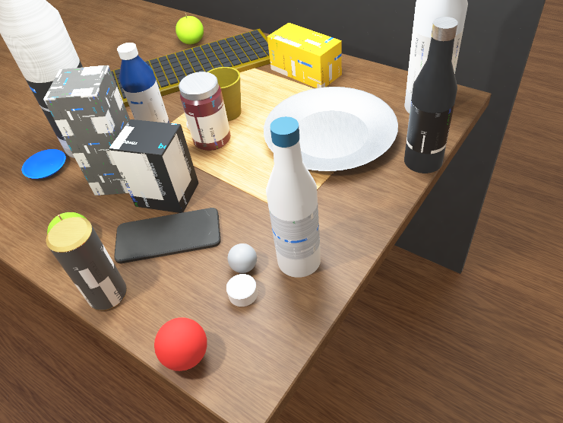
The box seen at <90, 122> appears at a camera distance of 700 millimetres.
Comparing the phone seen at <167, 235> and the ball seen at <180, 344>, the smaller distance from the camera belongs to the ball.
Straight-line distance, point <65, 42> to the box seen at <90, 122>: 152 millimetres.
The extra depth of point <12, 78> over the plate seen at <337, 126> is 226 millimetres.
The camera is separated from point <90, 122> by 700 millimetres.
The phone seen at <167, 235> and the ball seen at <180, 344> sit about 216 millimetres from each other.
Seen from the camera, point <30, 396> lies at a depth of 1423 millimetres.
Of point <523, 96> and point <298, 43>, the one in front from the camera's view is point <298, 43>.
